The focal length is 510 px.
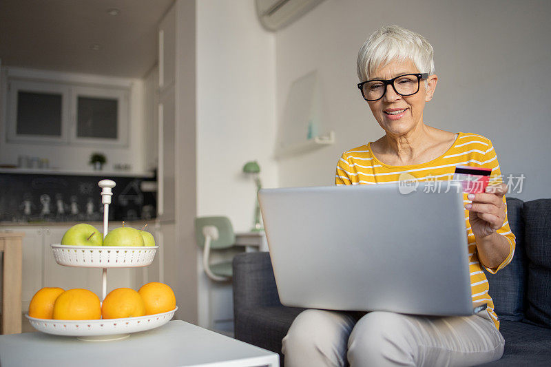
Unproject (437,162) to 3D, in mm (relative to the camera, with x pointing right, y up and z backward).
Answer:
(409, 52, -1292)

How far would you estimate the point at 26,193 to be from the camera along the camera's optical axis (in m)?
5.53

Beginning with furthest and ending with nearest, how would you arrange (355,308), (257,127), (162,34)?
(162,34)
(257,127)
(355,308)

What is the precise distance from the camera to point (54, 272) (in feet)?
16.1

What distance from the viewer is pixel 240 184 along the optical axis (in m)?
3.76

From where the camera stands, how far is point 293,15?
140 inches

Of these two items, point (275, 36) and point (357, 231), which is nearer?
point (357, 231)

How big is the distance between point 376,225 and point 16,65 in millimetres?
5671

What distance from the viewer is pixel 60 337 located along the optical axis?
1095mm

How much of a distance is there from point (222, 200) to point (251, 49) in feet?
3.85

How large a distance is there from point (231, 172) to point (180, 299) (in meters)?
1.07

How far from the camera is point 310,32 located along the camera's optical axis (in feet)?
11.5

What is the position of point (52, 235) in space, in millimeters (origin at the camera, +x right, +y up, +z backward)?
(-2170, -508, -4977)

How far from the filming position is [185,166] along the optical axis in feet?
12.7

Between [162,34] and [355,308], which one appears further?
[162,34]

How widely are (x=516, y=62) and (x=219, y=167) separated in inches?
86.2

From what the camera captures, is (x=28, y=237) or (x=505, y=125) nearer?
(x=505, y=125)

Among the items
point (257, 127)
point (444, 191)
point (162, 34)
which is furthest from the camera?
point (162, 34)

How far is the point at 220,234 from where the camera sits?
318 centimetres

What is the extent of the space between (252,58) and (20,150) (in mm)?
3126

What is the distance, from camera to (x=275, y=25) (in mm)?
3832

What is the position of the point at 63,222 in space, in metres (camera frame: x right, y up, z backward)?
(-2.10, -0.39, -5.08)

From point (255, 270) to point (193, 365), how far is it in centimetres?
117
